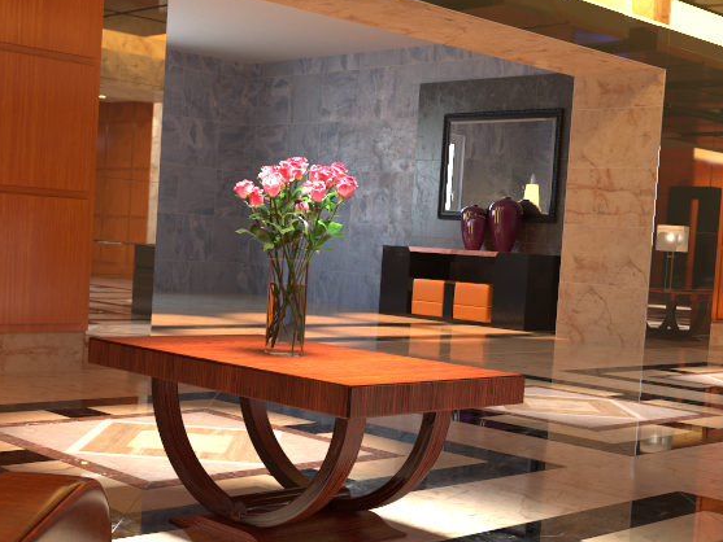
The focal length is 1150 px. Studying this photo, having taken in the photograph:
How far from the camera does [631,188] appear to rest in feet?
38.4

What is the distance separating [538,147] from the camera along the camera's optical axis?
45.1ft

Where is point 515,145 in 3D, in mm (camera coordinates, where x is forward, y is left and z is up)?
(13965, -1837, 1493)

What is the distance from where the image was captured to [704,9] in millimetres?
11942

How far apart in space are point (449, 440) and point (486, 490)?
3.50ft

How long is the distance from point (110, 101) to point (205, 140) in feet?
32.8

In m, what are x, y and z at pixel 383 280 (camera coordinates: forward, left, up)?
(14.35, -0.27, -0.12)

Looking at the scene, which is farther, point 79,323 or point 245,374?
point 79,323

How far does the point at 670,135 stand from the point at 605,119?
0.68 meters

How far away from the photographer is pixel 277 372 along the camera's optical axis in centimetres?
300

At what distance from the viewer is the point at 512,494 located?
13.8 feet

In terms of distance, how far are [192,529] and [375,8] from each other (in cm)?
650

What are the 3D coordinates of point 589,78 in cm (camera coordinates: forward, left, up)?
(1209, -234, 198)

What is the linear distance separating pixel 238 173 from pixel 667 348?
782cm

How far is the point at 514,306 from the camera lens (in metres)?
13.0

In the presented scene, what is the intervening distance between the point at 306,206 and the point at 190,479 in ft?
2.99

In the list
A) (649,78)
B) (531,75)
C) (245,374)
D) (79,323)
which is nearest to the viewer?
(245,374)

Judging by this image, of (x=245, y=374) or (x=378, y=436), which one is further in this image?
(x=378, y=436)

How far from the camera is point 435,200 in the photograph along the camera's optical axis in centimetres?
1483

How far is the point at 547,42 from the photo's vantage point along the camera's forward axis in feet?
33.8

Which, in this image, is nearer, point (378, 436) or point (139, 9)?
point (378, 436)

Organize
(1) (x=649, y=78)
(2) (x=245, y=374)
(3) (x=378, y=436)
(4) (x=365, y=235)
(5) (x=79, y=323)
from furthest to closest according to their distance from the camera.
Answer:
(4) (x=365, y=235) → (1) (x=649, y=78) → (5) (x=79, y=323) → (3) (x=378, y=436) → (2) (x=245, y=374)

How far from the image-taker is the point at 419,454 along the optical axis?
10.9 ft
